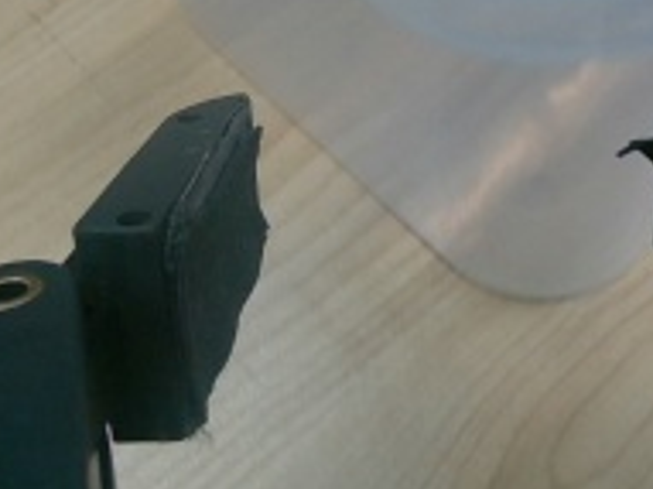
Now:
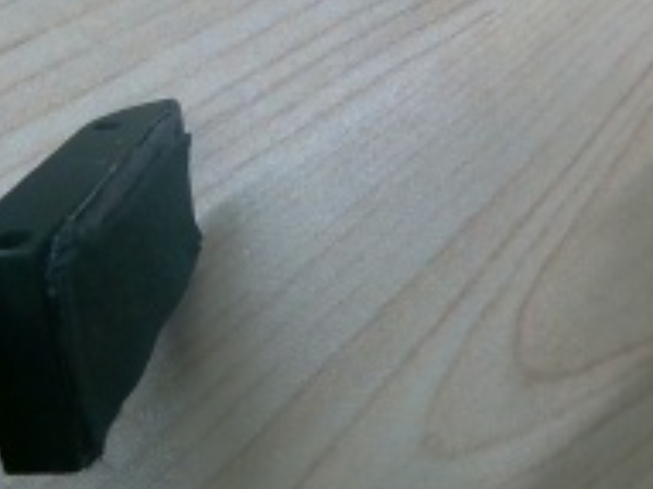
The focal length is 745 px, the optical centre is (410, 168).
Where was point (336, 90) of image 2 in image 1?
[243, 464]
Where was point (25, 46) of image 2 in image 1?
hidden
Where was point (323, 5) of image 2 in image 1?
[236, 392]
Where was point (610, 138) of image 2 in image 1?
out of view
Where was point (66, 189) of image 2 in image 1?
on the gripper
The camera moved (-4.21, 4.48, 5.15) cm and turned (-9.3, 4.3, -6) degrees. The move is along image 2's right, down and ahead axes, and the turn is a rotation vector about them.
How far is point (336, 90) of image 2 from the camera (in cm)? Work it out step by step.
Same point in image 1: (243, 464)
Lens distortion: small
Without the rotation = (243, 464) rotated by (9.3, -4.3, 6) degrees = (169, 315)
Shift in y = 315 - 90 = 225 px
Pixels from centre = 315 - 168 = 147 px
Depth = (focal length · move down - pixels from centre · move ahead) / shift = (745 · 4.48 - 147 · 5.15) / 225 = (3337.6 - 757.05) / 225 = 2580.55 / 225 = 11.5 cm
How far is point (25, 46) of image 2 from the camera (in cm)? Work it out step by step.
Same point in image 1: hidden, so can't triangulate
Estimated depth ≈ 11.7 cm
